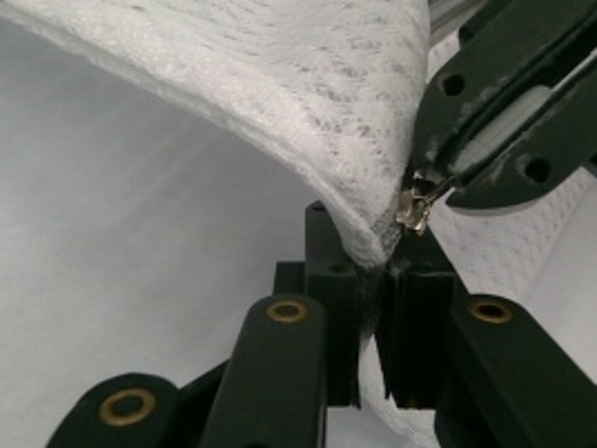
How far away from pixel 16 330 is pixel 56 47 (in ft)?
0.220

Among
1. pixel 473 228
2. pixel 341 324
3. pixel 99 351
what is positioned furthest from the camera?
pixel 473 228

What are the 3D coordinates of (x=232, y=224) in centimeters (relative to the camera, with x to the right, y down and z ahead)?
(-1.6, 0.0, 12.2)

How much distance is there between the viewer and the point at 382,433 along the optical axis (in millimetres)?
122

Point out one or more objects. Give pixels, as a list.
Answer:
- mesh bag [284,63]

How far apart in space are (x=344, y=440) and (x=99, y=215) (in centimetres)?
8.0

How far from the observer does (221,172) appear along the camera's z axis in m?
0.124

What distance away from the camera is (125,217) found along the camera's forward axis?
0.114 m

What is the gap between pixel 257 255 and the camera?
0.401ft

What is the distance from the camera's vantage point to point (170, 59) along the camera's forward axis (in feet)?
0.277

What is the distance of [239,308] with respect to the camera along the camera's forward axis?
0.118m

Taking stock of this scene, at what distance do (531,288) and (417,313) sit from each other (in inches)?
4.23

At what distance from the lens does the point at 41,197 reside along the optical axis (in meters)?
0.109

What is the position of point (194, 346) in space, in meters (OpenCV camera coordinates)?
(-0.024, 0.028, 0.111)

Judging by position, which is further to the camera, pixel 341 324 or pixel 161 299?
pixel 161 299

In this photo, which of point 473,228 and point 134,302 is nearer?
point 134,302

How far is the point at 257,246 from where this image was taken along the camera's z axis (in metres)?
0.123
